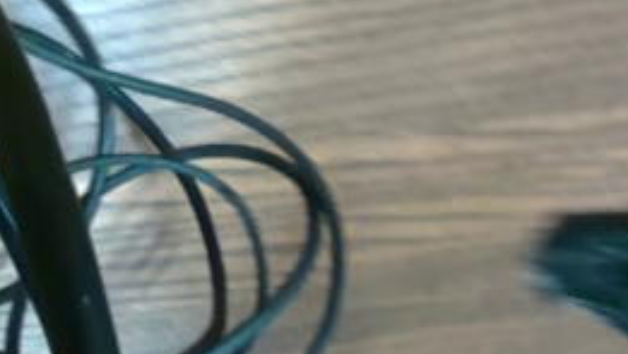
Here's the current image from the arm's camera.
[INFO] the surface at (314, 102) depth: 30.8 centimetres.
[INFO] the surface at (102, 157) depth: 26.6 centimetres.
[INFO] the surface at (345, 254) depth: 32.4 centimetres.
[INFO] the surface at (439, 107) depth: 33.8 centimetres.
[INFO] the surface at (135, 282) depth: 27.9 centimetres.
